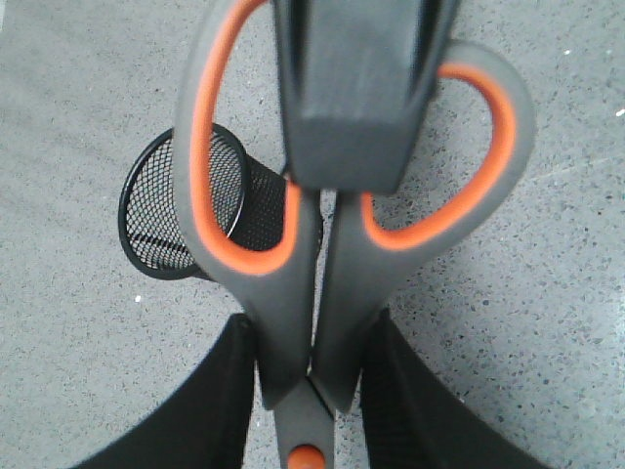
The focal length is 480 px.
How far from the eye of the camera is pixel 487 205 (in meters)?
0.093

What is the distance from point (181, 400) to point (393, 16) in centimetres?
6.6

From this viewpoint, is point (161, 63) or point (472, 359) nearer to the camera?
point (472, 359)

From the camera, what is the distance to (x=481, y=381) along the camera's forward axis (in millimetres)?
259

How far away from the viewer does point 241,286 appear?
0.099 metres

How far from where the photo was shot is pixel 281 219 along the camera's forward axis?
0.996 feet

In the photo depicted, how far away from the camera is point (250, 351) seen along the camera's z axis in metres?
0.096

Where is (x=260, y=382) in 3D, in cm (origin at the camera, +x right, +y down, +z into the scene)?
(-1.3, 4.1, 11.7)

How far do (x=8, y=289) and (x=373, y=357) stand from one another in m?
0.458

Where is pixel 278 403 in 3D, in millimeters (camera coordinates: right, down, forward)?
(-9, 47, 122)

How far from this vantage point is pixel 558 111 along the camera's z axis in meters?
0.280

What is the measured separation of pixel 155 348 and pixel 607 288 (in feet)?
0.965

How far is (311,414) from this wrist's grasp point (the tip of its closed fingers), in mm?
20

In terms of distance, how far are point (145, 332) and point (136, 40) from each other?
11.04 inches

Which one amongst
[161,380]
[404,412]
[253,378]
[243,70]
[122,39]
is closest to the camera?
[404,412]

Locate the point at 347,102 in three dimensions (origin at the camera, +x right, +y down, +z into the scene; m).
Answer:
(0.005, -0.017, 0.072)

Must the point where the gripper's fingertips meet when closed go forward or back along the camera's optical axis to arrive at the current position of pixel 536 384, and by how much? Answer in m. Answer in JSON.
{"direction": "forward", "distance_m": 0.132}

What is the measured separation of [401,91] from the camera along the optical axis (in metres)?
0.071

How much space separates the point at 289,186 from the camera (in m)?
0.092

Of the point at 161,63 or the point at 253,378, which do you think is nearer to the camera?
the point at 253,378

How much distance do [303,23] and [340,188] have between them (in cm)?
2.7

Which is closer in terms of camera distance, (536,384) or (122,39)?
(536,384)

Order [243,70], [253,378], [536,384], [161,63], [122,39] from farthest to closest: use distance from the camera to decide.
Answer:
[122,39], [161,63], [243,70], [536,384], [253,378]

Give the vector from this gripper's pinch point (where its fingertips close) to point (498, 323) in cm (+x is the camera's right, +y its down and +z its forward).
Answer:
(10.1, 2.6, 14.7)

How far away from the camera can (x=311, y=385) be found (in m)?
0.120

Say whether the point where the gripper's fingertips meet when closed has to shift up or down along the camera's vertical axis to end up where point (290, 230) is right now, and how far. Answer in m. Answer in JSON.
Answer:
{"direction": "up", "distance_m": 0.030}

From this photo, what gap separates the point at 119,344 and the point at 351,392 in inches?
11.94
